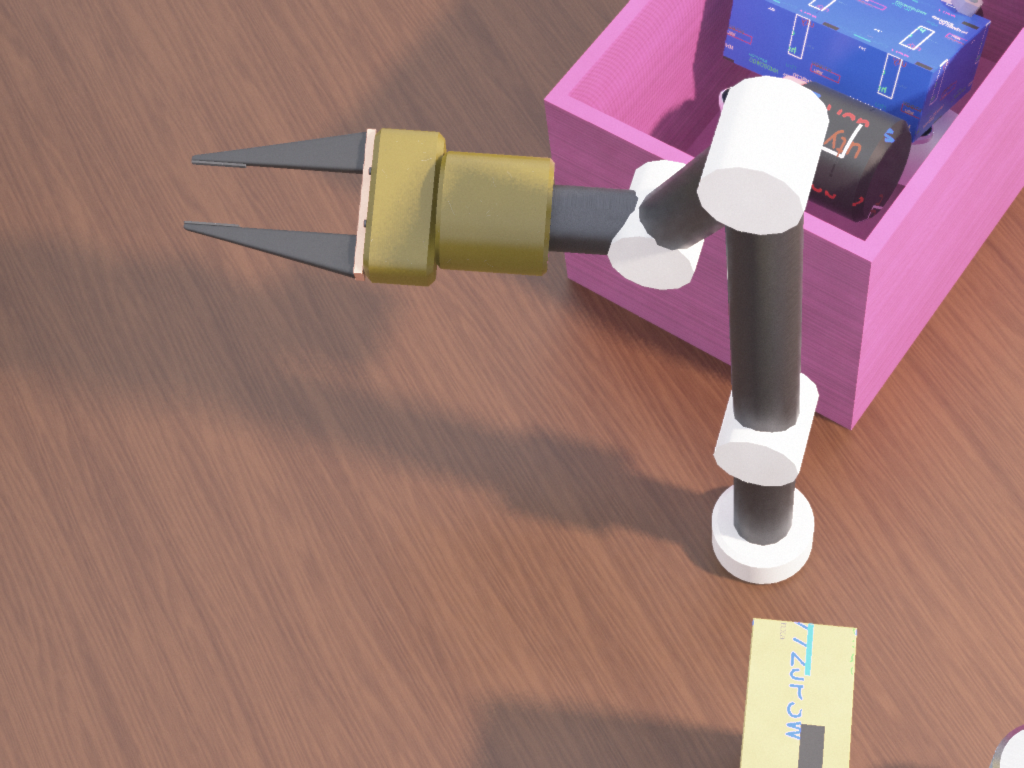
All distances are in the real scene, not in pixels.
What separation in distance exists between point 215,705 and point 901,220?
0.584 meters

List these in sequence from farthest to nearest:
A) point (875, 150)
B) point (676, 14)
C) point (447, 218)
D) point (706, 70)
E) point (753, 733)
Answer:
point (706, 70) > point (676, 14) > point (875, 150) > point (447, 218) > point (753, 733)

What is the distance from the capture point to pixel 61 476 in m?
1.378

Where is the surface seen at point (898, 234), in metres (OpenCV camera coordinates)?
(0.254, -0.098, 1.164)

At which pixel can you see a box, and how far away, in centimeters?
[864, 50], 128.3 centimeters

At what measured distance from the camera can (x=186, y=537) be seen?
4.393ft

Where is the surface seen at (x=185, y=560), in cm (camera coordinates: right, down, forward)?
(-24.5, 13.2, 132.9)

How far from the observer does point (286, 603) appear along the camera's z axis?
1.302 meters

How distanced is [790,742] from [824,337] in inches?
13.81

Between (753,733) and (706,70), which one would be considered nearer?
(753,733)

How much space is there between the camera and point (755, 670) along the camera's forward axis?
1.019m

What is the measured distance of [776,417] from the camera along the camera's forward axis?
1096 millimetres

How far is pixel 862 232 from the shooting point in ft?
4.642

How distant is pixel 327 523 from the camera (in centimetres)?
133.3

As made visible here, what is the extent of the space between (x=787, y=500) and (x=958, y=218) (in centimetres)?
25.7

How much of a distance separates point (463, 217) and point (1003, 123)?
0.431 metres

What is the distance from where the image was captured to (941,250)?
129.1 cm
